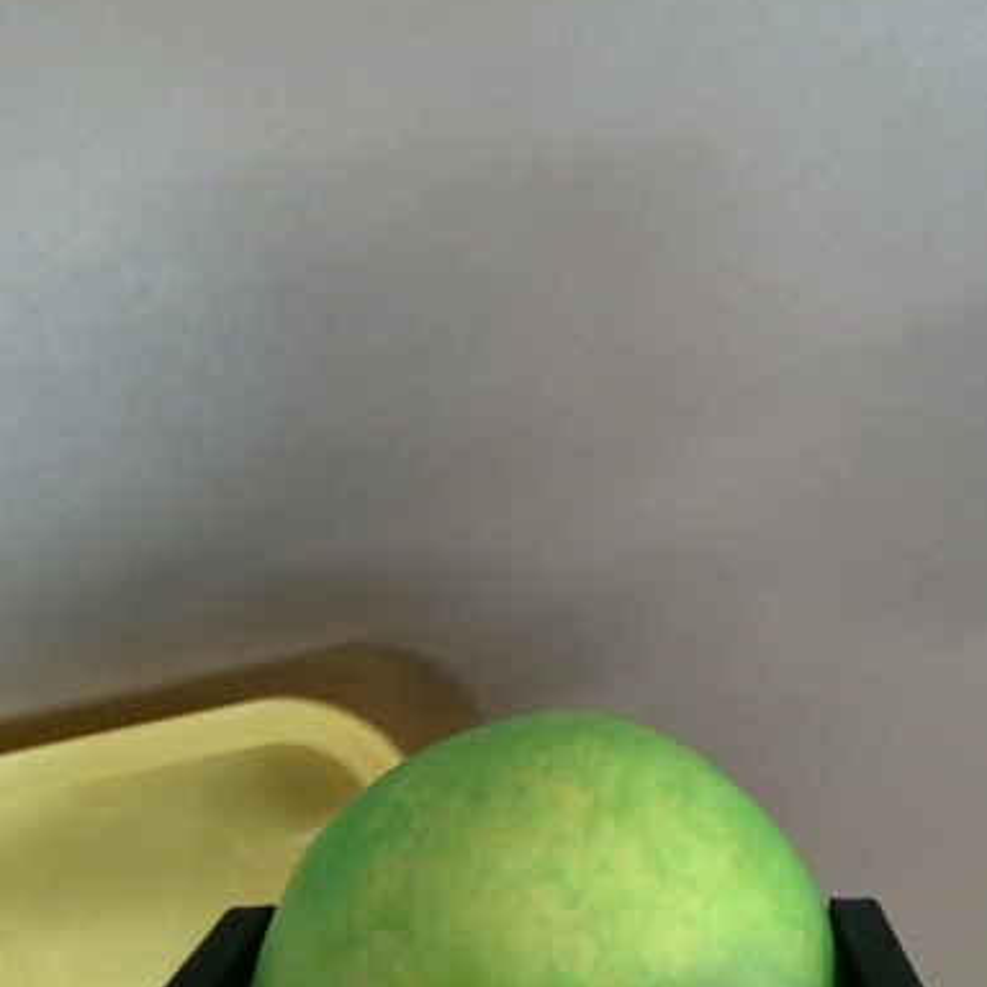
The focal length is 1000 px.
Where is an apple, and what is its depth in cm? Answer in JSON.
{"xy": [548, 952], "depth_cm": 11.0}
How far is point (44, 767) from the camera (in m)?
0.289
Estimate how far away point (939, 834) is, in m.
0.328
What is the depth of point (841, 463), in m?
0.278
